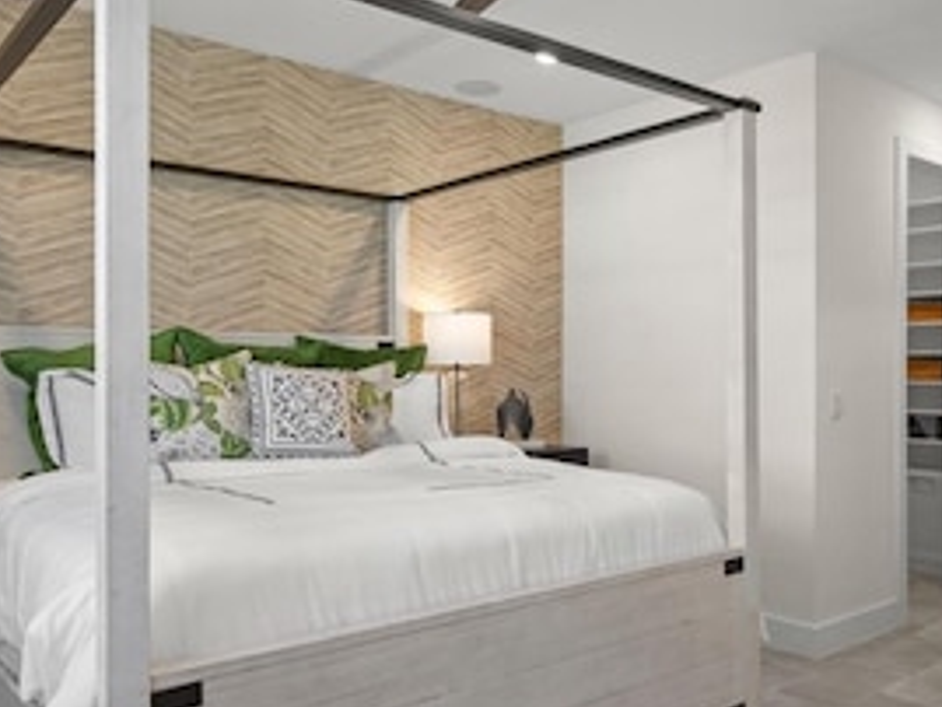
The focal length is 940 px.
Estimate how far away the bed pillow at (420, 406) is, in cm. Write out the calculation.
Opposite edges: (424, 370), (424, 443)
True size ≈ 30.5 cm
Size in the image = 443 - 370 = 73 px
Distance from the camera = focal length * true size / size in the image = 940 * 30.5 / 73 = 392.7 cm
